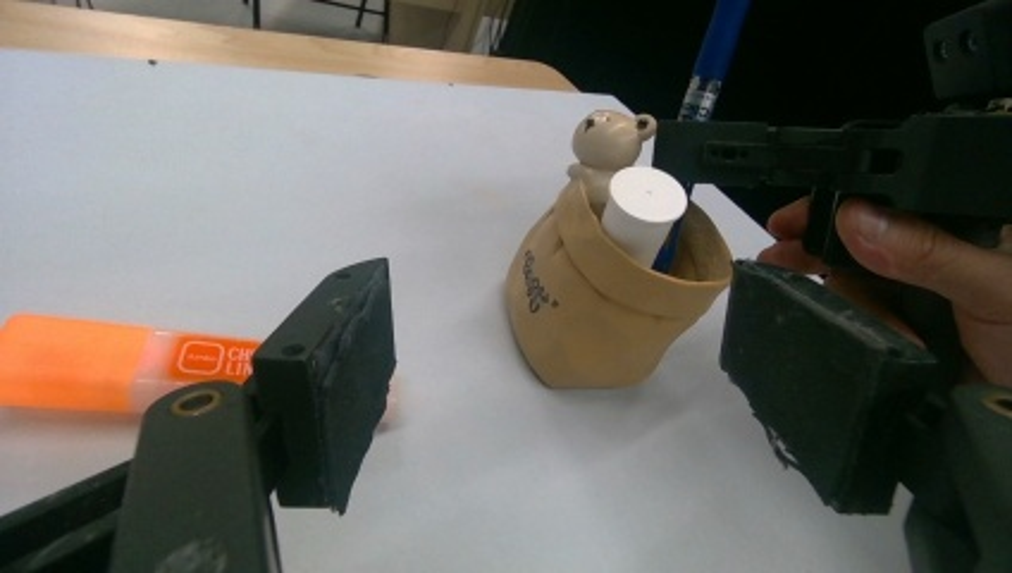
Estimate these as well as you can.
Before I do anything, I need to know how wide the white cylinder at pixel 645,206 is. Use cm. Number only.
2.5

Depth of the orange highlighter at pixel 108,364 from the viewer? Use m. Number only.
0.151

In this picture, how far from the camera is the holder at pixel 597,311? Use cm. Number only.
19.6

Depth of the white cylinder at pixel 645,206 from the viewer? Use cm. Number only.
17.4

